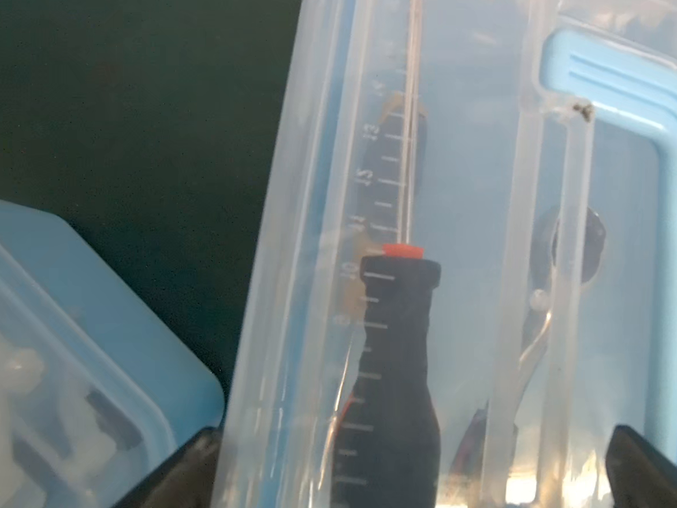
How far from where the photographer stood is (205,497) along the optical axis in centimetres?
9.7

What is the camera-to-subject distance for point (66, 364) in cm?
14.6

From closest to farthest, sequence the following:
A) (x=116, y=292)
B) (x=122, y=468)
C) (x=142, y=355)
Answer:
(x=122, y=468), (x=142, y=355), (x=116, y=292)

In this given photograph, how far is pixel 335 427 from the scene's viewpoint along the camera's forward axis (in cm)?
10.1

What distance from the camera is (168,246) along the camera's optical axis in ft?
0.73

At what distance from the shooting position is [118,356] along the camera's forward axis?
160 millimetres

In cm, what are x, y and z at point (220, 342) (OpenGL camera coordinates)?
(-5.7, -4.2, -21.6)

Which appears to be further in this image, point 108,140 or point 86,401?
point 108,140

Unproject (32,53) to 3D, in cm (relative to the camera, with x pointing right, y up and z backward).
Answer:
(-15.8, 10.0, -23.7)

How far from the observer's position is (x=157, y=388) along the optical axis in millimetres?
164

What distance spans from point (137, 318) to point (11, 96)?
5.29 inches

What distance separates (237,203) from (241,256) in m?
0.03

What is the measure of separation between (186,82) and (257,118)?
4.2 cm

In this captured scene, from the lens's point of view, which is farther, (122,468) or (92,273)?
(92,273)

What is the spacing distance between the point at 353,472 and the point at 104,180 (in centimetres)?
19.8

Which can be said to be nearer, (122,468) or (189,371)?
(122,468)

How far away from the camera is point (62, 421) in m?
0.14

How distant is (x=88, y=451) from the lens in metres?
0.14

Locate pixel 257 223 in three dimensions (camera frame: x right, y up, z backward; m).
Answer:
(-0.040, 0.015, -0.217)

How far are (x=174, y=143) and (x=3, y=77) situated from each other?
0.09 meters

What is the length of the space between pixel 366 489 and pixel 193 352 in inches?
5.65

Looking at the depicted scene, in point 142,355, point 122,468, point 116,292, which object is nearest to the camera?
point 122,468

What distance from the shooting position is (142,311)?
0.21 metres
